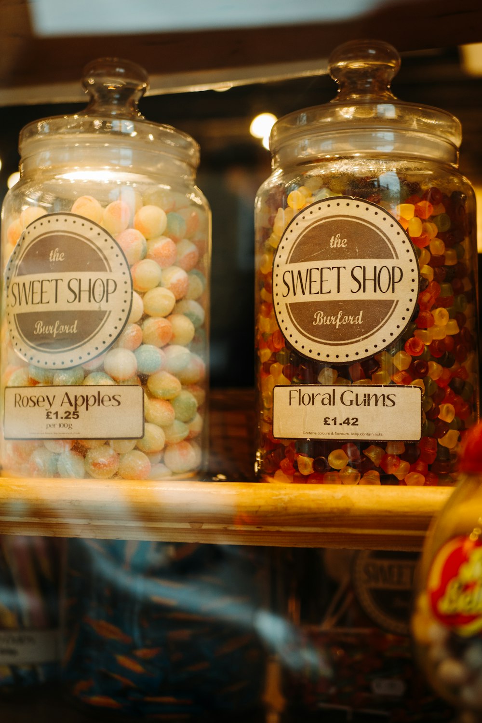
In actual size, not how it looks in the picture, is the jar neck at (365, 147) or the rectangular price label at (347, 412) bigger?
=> the jar neck
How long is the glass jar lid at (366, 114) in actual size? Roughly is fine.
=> 0.12 m
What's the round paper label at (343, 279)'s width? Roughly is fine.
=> 0.11 m
